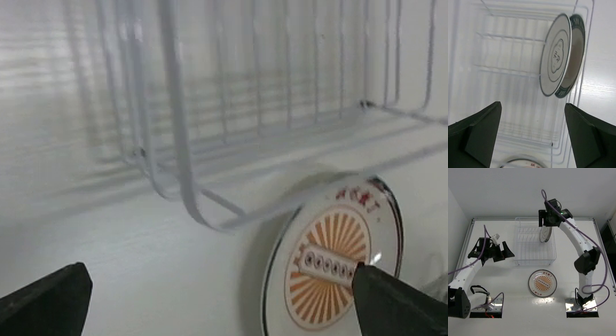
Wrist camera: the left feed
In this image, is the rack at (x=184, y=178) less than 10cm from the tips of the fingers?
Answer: No
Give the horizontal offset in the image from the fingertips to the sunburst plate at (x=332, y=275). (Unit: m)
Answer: 0.099m to the right
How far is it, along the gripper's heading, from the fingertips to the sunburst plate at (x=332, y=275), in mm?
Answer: 156mm
